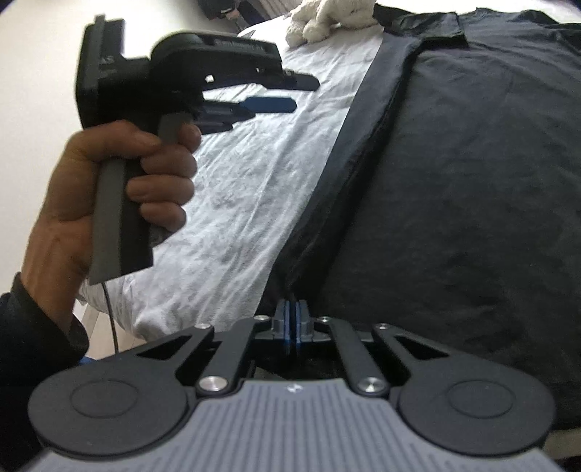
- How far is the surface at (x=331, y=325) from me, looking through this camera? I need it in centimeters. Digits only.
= 9.4
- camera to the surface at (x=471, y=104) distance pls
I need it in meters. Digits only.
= 0.177
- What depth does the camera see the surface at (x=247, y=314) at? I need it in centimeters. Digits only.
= 18.5
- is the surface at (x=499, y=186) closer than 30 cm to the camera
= Yes.
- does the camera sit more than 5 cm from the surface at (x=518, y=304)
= Yes.
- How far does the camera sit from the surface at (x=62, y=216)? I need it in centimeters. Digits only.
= 12.8
